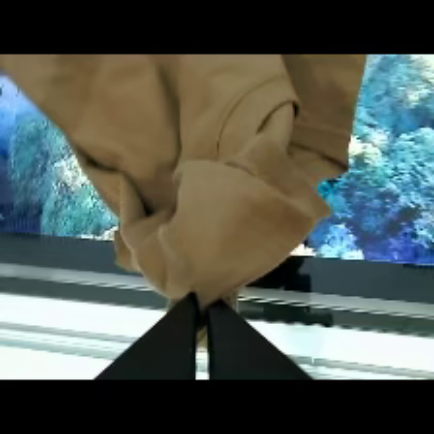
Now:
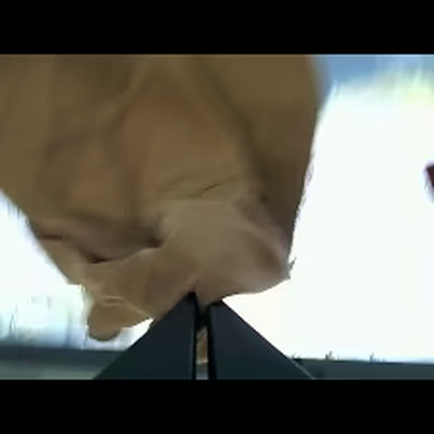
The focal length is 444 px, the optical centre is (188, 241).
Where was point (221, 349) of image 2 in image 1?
on the gripper
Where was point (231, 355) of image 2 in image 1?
on the gripper
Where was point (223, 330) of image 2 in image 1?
on the gripper
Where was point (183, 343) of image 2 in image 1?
on the gripper
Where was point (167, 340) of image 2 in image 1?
on the gripper
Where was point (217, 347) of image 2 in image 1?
on the gripper
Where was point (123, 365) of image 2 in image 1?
on the gripper
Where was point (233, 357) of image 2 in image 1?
on the gripper
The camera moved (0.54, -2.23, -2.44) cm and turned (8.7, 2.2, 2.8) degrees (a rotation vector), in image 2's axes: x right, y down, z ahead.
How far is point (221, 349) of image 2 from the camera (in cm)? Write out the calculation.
In image 1: it moves with the camera, so can't triangulate
Depth ≈ 12.2 cm
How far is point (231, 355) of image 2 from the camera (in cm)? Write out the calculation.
In image 1: it moves with the camera, so can't triangulate
Depth ≈ 11.6 cm
